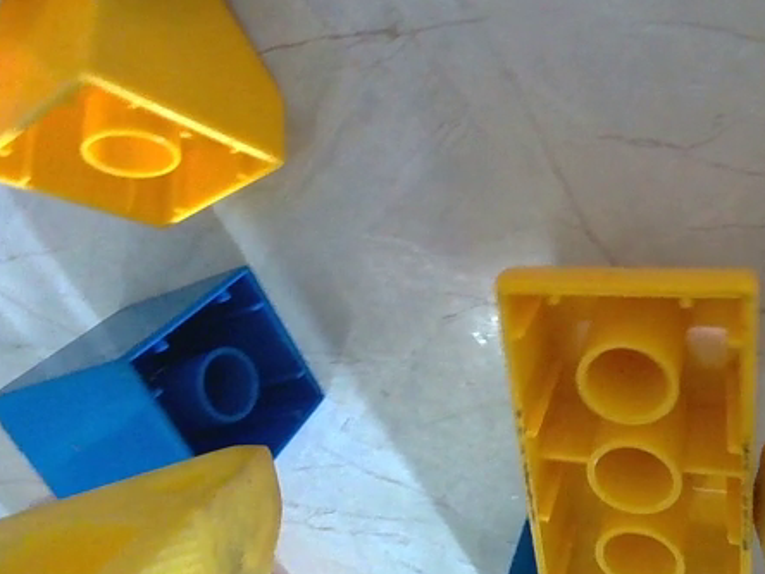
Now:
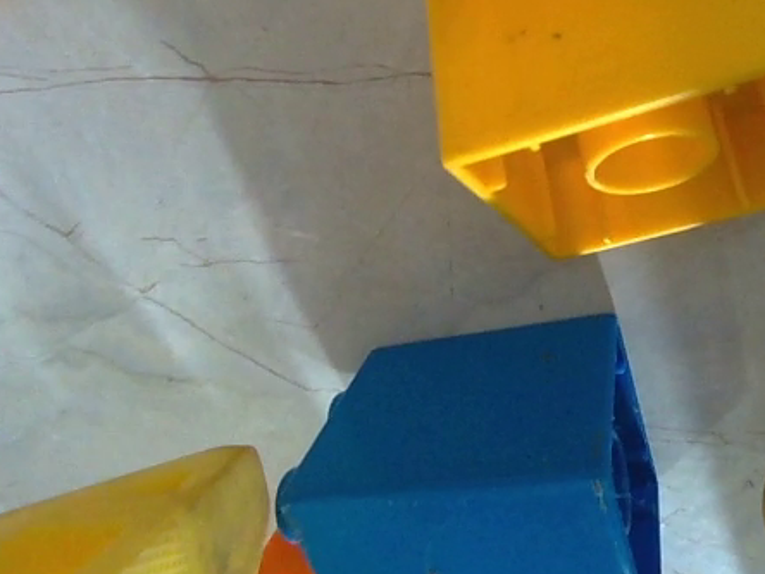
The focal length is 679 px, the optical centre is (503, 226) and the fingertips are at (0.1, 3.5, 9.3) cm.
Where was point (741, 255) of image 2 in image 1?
[307, 214]
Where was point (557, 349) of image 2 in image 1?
[197, 293]
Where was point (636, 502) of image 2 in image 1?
[278, 407]
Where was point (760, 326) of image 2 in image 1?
[339, 268]
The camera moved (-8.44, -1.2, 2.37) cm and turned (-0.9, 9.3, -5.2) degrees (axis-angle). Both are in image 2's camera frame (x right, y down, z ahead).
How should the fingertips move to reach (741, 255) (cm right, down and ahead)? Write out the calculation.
Match in image 1: (307, 214)
Lens distortion: small
Without the rotation = (307, 214) rotated by (0.9, -9.3, 5.2) degrees = (183, 178)
Disparity in x = 183 − 741 = -558 px
Pixels from centre = 183 − 503 = -320 px
Depth = (focal length × move right − pixels from centre × move ahead) / disparity = (679 × (-8.44) − (-320) × 2.37) / (-558) = (-5730.76 − (-758.4)) / (-558) = -4972.36 / (-558) = 8.9 cm
Right of the camera = (x − centre x) × depth / focal length = (741 − 503) × 8.9 / 679 = 3.1 cm
Down from the camera = (y − centre y) × depth / focal length = (255 − 226) × 8.9 / 679 = 0.4 cm
From the fingertips = (right, down, depth) − fingertips = (3.1, 0.4, 8.9) − (0.1, 3.5, 9.3) = (3.0, -3.1, -0.4) cm
Is that point where the fingertips would close? no
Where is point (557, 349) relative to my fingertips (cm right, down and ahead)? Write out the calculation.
Match in image 1: (197, 293)
Lens distortion: small
Without the rotation = (197, 293) rotated by (0.9, -9.3, 5.2) degrees = (48, 252)
Disparity in x = 48 − 557 = -509 px
Pixels from centre = 48 − 503 = -455 px
Depth = (focal length × move right − pixels from centre × move ahead) / disparity = (679 × (-8.44) − (-455) × 2.37) / (-509) = (-5730.76 − (-1078.35)) / (-509) = -4652.41 / (-509) = 9.1 cm
Right of the camera = (x − centre x) × depth / focal length = (557 − 503) × 9.1 / 679 = 0.7 cm
Down from the camera = (y − centre y) × depth / focal length = (349 − 226) × 9.1 / 679 = 1.6 cm
From the fingertips = (right, down, depth) − fingertips = (0.7, 1.6, 9.1) − (0.1, 3.5, 9.3) = (0.6, -1.9, -0.2) cm
Is that point where the fingertips would close? maybe
